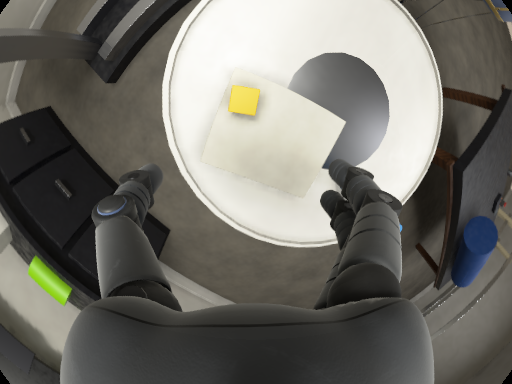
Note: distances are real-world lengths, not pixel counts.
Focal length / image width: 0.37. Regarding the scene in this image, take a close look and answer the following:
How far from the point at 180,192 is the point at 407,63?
1526 millimetres

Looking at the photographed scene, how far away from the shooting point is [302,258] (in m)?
1.814

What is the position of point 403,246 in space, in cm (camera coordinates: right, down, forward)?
(202.5, 74.8, 194.9)

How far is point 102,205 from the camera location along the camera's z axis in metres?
0.074

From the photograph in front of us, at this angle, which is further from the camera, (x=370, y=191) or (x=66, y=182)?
(x=66, y=182)

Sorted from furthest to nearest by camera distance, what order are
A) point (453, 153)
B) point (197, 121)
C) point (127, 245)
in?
point (453, 153)
point (197, 121)
point (127, 245)

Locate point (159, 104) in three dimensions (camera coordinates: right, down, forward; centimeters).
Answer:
(-63.6, -57.7, 103.4)

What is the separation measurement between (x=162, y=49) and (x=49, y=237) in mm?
1329

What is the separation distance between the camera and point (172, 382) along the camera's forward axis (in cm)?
1.5

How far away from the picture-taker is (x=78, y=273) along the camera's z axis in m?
0.646

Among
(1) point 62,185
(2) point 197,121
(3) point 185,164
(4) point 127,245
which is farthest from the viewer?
(1) point 62,185

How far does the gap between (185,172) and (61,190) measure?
1068mm

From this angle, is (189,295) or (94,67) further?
(189,295)

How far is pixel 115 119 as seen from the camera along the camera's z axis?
1035mm

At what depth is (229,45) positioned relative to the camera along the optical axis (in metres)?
0.364

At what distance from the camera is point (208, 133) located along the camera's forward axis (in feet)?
1.560

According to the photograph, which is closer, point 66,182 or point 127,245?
point 127,245

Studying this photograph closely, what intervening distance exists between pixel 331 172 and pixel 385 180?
599 mm

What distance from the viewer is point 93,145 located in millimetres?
1100

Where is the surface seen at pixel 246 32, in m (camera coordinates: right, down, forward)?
(-0.024, -0.396, 0.348)

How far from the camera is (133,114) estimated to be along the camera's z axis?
1040 millimetres

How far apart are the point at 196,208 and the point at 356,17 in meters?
1.499

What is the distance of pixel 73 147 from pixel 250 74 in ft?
5.290
